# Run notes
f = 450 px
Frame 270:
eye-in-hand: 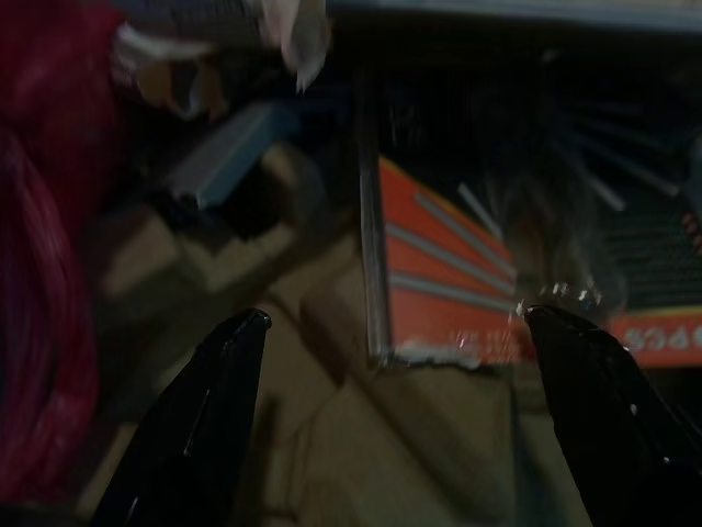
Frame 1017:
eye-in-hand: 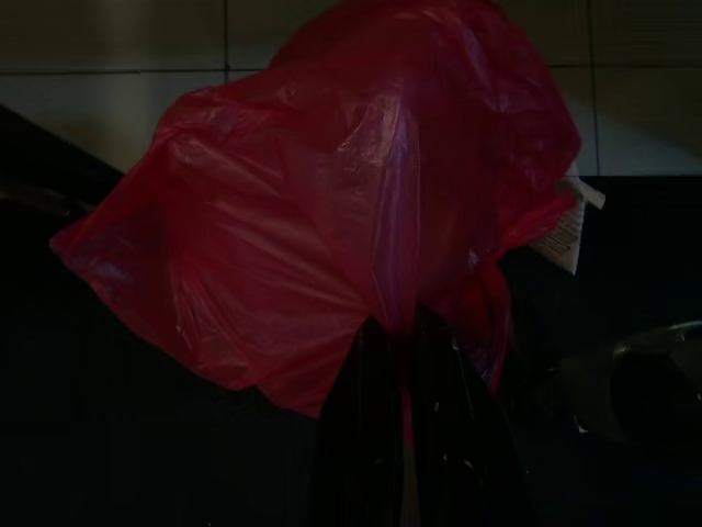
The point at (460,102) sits 0.12 metres from the camera.
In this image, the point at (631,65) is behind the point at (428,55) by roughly 0.71 metres.
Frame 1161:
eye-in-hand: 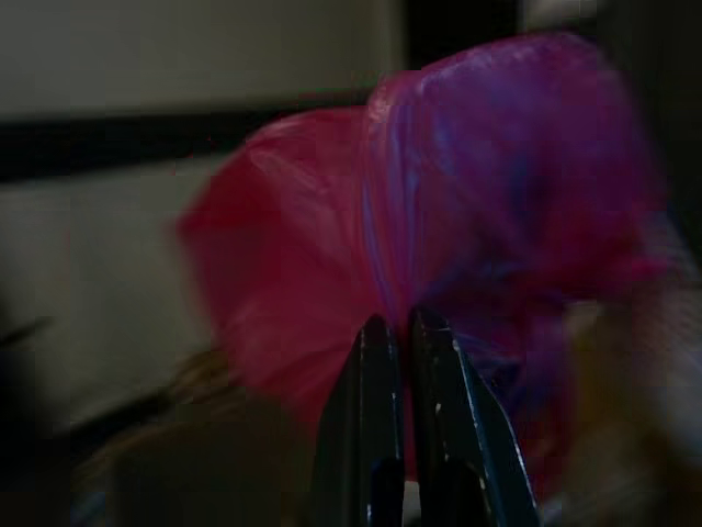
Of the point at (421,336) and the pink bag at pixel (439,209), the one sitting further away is the pink bag at pixel (439,209).
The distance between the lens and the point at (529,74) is 0.14 metres.
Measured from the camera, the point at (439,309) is 0.12 metres away.
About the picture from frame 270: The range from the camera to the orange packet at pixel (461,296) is 0.13 metres.
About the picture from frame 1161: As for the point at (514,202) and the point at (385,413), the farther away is the point at (514,202).
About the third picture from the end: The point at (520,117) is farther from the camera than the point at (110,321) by 0.04 metres.
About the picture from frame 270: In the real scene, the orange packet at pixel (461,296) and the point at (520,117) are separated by 0.07 metres, point to point.
